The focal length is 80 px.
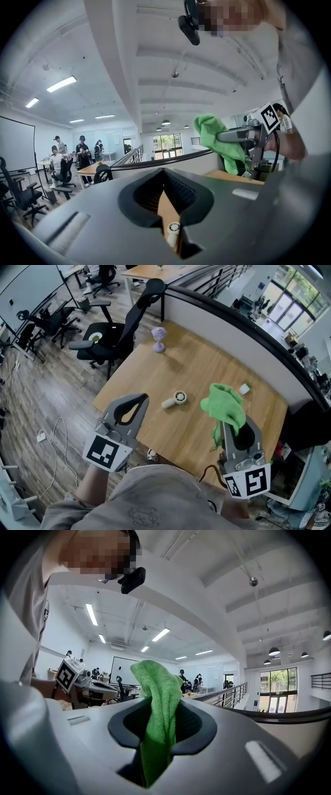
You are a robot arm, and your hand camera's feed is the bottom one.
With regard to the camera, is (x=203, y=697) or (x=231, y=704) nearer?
(x=203, y=697)

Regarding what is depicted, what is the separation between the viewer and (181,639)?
472.0cm

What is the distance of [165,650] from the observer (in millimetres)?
6065

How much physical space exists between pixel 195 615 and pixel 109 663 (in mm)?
6067

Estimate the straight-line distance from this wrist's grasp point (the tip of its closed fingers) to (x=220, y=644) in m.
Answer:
2.303

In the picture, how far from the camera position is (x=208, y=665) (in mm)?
5099

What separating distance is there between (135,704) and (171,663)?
623.4 cm

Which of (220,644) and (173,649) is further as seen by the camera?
(173,649)

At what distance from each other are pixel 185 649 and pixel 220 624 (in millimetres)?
4125

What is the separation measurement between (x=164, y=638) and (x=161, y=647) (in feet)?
3.837

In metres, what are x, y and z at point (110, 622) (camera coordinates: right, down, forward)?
(-2.665, -1.896, 3.243)

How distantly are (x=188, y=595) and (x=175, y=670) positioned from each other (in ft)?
18.128

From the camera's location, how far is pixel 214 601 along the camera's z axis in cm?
190.9

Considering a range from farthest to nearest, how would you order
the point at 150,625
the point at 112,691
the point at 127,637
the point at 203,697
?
the point at 127,637 → the point at 150,625 → the point at 203,697 → the point at 112,691

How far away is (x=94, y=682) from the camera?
20.7cm

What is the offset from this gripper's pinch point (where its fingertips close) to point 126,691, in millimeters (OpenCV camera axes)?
(-1306, 1054, 2388)

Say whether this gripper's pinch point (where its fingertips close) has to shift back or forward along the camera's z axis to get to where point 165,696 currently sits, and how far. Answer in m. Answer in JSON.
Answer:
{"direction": "back", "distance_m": 0.019}

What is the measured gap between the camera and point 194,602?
1101 millimetres

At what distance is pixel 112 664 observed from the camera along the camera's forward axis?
236.6 cm

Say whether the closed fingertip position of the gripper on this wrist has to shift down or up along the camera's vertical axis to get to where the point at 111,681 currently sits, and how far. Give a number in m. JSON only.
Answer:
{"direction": "down", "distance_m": 0.645}

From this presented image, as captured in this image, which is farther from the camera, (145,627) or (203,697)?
(145,627)

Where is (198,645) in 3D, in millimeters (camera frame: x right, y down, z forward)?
(2365, -1018, 5134)

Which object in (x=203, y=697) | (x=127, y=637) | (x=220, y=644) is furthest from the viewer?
(x=127, y=637)

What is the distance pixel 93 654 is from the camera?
15.098ft

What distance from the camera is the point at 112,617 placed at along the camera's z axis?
116.15 inches

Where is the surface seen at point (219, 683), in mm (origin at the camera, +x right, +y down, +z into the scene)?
(3469, 1422, 4220)

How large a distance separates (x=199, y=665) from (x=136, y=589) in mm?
5867
